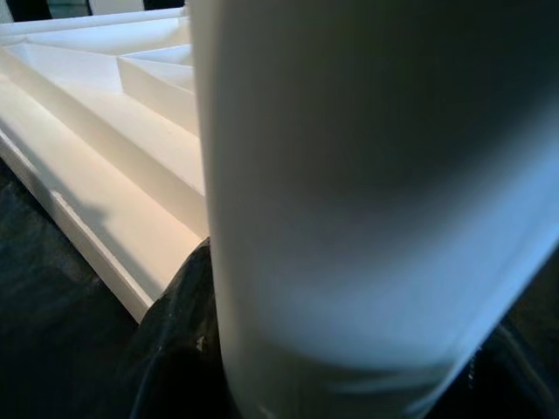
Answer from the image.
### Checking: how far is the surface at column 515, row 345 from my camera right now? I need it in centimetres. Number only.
6.0

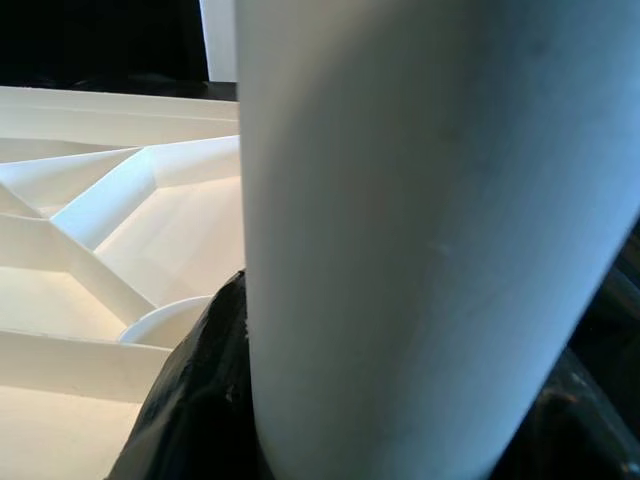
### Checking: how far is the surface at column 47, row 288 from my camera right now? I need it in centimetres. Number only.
16.2

